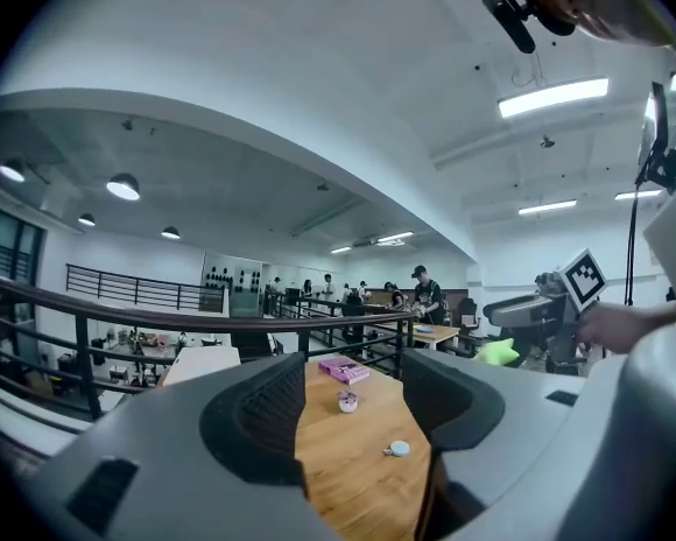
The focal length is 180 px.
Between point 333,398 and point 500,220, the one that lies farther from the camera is point 500,220.
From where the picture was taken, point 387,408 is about 0.54 meters away.
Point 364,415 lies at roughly 0.50 meters from the camera.
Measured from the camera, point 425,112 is 1.70 meters away.
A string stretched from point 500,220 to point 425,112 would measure 3.54 meters.
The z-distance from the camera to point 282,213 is 5.08 meters.
